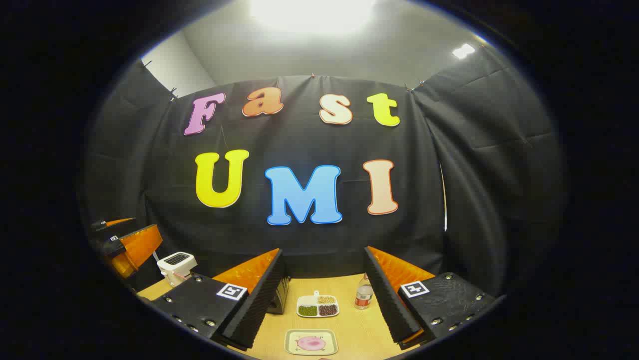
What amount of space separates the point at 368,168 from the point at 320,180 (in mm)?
246

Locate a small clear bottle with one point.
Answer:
[364,296]

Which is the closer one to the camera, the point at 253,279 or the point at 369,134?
the point at 253,279

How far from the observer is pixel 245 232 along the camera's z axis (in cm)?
67.7

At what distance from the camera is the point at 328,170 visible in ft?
2.45

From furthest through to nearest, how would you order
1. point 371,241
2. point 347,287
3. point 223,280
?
point 371,241
point 347,287
point 223,280

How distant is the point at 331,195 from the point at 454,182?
677 mm

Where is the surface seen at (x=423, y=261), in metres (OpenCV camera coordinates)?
(0.603, 0.522, 0.689)

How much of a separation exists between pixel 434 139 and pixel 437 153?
102 millimetres

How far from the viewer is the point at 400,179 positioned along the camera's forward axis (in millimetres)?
779

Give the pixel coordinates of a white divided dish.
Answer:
(318,306)

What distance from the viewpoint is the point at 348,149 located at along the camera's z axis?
0.77 meters

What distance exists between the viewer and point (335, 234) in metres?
0.72

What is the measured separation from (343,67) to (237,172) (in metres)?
1.31

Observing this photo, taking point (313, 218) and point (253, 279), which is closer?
point (253, 279)

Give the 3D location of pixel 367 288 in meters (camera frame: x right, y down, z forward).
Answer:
(0.156, 0.395, 0.408)

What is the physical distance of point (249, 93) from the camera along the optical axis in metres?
0.78

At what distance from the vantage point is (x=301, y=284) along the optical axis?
0.63m

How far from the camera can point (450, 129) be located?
25.04 inches
